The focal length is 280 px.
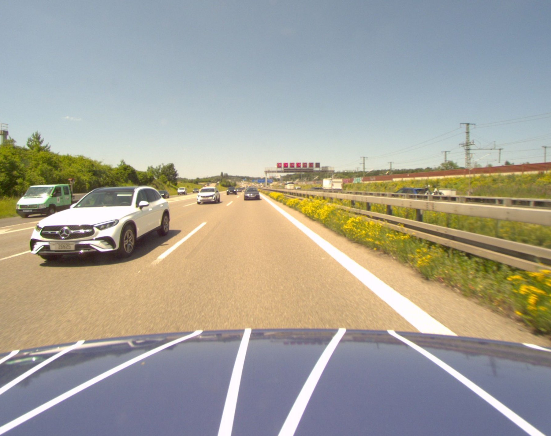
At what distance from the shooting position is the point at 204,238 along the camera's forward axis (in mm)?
9126

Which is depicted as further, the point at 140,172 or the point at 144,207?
the point at 140,172

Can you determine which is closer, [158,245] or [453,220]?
[453,220]

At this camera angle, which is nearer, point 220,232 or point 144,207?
point 144,207

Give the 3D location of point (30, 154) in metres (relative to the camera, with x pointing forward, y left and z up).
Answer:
(30.20, 29.76, 7.58)

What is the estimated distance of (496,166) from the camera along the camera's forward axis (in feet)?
143

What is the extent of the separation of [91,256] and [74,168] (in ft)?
120

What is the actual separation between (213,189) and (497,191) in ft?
106

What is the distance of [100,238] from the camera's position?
18.0 ft

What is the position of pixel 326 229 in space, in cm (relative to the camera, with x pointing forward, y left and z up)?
(1002, -170, -37)

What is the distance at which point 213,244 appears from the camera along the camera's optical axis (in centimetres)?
812

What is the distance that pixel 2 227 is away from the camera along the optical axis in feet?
41.3

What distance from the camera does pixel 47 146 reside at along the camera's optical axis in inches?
1385

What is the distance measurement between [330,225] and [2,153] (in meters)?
31.7

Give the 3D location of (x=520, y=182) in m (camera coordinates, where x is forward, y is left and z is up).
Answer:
(36.41, -29.01, 4.44)

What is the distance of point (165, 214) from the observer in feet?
29.1

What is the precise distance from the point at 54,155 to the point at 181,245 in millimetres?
36998

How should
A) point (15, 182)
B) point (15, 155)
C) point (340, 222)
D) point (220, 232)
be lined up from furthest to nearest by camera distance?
point (15, 155)
point (15, 182)
point (220, 232)
point (340, 222)

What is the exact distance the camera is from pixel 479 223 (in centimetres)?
451

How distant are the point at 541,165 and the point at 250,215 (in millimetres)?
40643

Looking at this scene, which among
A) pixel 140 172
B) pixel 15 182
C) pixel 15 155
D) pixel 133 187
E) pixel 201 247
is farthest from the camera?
pixel 140 172

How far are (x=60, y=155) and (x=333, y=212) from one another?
140ft

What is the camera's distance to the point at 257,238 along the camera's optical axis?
349 inches
